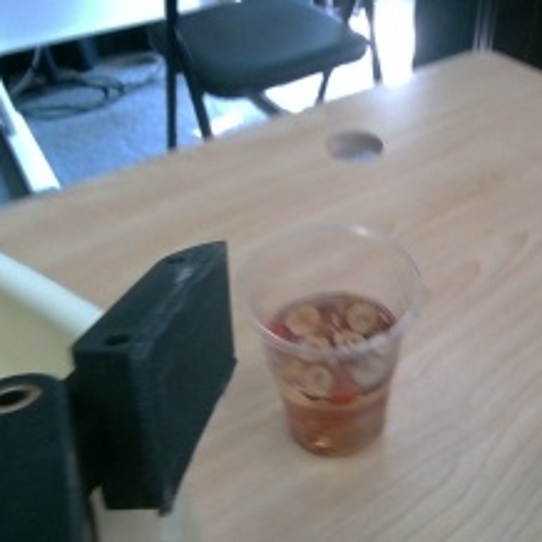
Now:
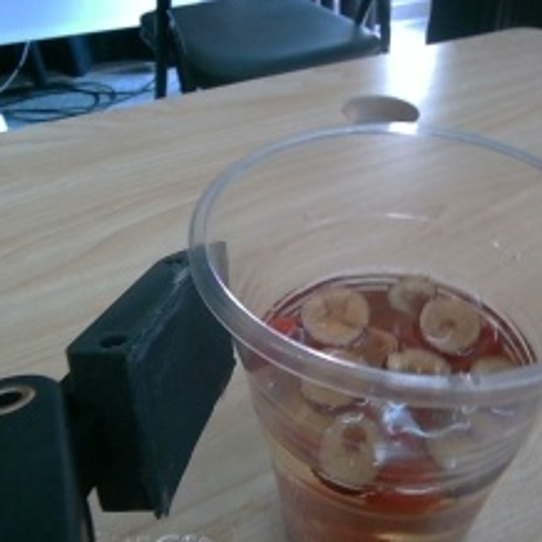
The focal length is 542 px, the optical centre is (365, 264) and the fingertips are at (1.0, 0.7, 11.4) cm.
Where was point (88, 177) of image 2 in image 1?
[151, 211]
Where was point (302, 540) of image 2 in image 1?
[299, 433]
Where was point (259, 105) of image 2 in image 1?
[264, 146]
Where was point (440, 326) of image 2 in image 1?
[357, 320]
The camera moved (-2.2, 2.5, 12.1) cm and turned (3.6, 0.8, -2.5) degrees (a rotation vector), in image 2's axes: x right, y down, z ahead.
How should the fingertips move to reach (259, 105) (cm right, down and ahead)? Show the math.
In image 1: (264, 146)
Lens distortion: small
With the camera's turn undone = (264, 146) rotated by (-3.6, -0.8, 2.5) degrees = (262, 177)
Disparity in y = 177 − 105 = 72 px
Pixels from centre = 177 − 264 = -87 px
Depth = (focal length × move down − pixels from centre × move ahead) / disparity = (542 × 2.5 − (-87) × 12.1) / 72 = (1355 − (-1052.7)) / 72 = 2407.7 / 72 = 33.4 cm
Right of the camera = (x − centre x) × depth / focal length = (259 − 365) × 33.4 / 542 = -6.5 cm
Down from the camera = (y − centre y) × depth / focal length = (105 − 264) × 33.4 / 542 = -9.8 cm
Offset = (right, down, depth) − fingertips = (-6.5, -9.8, 33.4) − (1.0, 0.7, 11.4) = (-7.5, -10.5, 22.0) cm
Would closing now pinch that exact spot? no
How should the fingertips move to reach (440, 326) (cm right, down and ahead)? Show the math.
In image 1: (357, 320)
Lens distortion: small
With the camera's turn undone = (357, 320) rotated by (-3.6, -0.8, 2.5) degrees = (346, 354)
Disparity in x = 346 − 440 = -94 px
Pixels from centre = 346 − 365 = -19 px
Depth = (focal length × move right − pixels from centre × move ahead) / disparity = (542 × (-2.2) − (-19) × 12.1) / (-94) = (-1192.4 − (-229.9)) / (-94) = -962.5 / (-94) = 10.2 cm
Right of the camera = (x − centre x) × depth / focal length = (440 − 365) × 10.2 / 542 = 1.4 cm
Down from the camera = (y − centre y) × depth / focal length = (326 − 264) × 10.2 / 542 = 1.2 cm
Offset = (right, down, depth) − fingertips = (1.4, 1.2, 10.2) − (1.0, 0.7, 11.4) = (0.4, 0.5, -1.2) cm
Would closing now pinch that exact spot? yes
